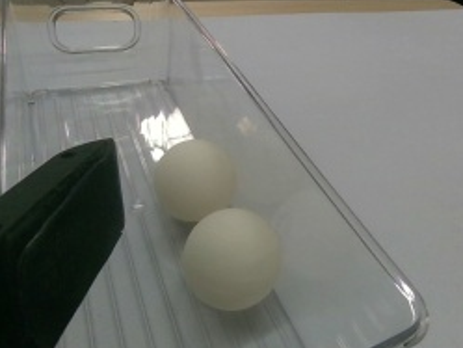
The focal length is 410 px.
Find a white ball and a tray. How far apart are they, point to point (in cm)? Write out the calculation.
White ball: at (231, 257), depth ≈ 15.6 cm
Tray: at (116, 69), depth ≈ 29.8 cm
Difference in the image plane ≈ 13.5 cm
Depth difference = 29.8 - 15.6 = 14.2 cm
Total distance = √(difference in the image plane² + depth difference²) = √(13.5² + 14.2²) = 19.6 cm
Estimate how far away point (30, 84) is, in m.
0.272
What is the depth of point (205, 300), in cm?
16.0
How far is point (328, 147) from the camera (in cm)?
28.2
